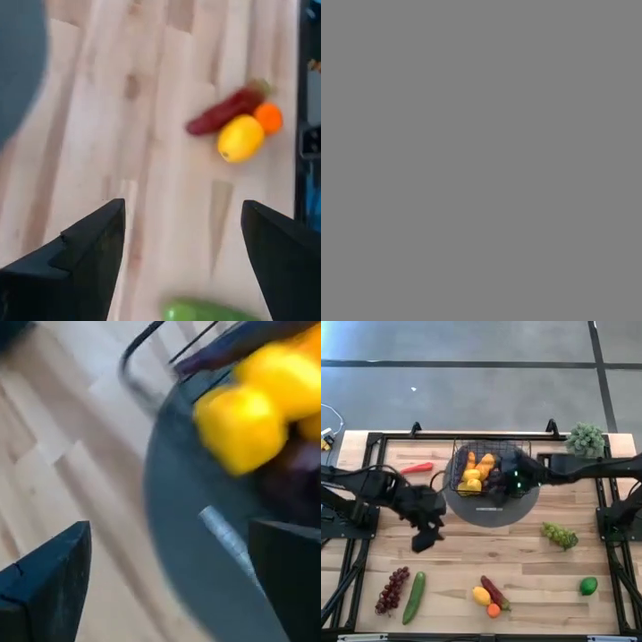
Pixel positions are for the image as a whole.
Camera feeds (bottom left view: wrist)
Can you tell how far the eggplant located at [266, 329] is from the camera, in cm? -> 25.2 cm
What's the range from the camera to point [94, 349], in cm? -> 40.8 cm
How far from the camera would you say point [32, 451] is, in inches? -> 15.7 in
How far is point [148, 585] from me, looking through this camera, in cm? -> 31.0 cm
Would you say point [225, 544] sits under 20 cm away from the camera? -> nope
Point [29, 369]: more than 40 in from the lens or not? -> nope
